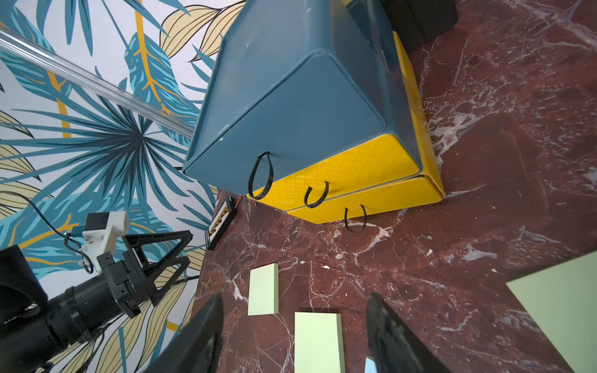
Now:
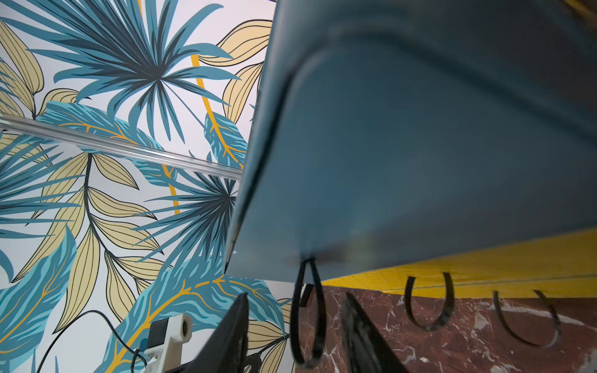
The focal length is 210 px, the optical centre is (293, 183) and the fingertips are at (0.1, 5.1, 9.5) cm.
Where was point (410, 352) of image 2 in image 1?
[295, 260]
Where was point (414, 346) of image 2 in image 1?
[298, 256]
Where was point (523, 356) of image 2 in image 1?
[350, 246]
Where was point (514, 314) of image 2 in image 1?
[353, 226]
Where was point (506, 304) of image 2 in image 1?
[350, 222]
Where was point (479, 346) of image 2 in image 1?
[333, 246]
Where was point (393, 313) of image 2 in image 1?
[288, 239]
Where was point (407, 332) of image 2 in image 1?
[295, 248]
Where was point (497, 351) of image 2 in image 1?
[340, 247]
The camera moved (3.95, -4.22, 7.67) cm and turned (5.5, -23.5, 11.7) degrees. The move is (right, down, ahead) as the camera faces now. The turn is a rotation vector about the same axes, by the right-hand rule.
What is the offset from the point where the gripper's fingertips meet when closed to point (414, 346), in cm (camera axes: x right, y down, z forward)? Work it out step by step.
Same point in image 1: (298, 256)
Lens distortion: small
Without the rotation = (298, 256) rotated by (-5.5, 23.5, -11.7) degrees = (413, 277)
Disparity in y = 277 − 346 = -69 px
Pixels from centre = 277 − 183 = 94 px
Depth = (focal length × move down − pixels from centre × move ahead) ÷ disparity = (210 × (-4.22) − 94 × 7.67) ÷ (-69) = (-886.2 − 720.98) ÷ (-69) = -1607.18 ÷ (-69) = 23.3 cm
Right of the camera ≈ 13.6 cm
Down from the camera ≈ 16.9 cm
Offset = (right, down, depth) − fingertips = (13.6, 16.9, 23.3) − (0.1, 5.1, 9.5) = (13.5, 11.8, 13.8) cm
If I closed now, would that point be between the fingertips? no
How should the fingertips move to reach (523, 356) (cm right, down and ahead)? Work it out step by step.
Same point in image 1: (350, 246)
Lens distortion: small
Without the rotation = (350, 246) rotated by (-5.5, 23.5, -11.7) degrees = (485, 261)
Disparity in y = 261 − 356 = -95 px
Pixels from centre = 261 − 183 = 78 px
Depth = (focal length × move down − pixels from centre × move ahead) ÷ disparity = (210 × (-4.22) − 78 × 7.67) ÷ (-95) = (-886.2 − 598.26) ÷ (-95) = -1484.46 ÷ (-95) = 15.6 cm
Right of the camera ≈ 17.1 cm
Down from the camera ≈ 12.0 cm
Offset = (right, down, depth) − fingertips = (17.1, 12.0, 15.6) − (0.1, 5.1, 9.5) = (17.0, 6.9, 6.1) cm
If I closed now, would that point be between the fingertips? no
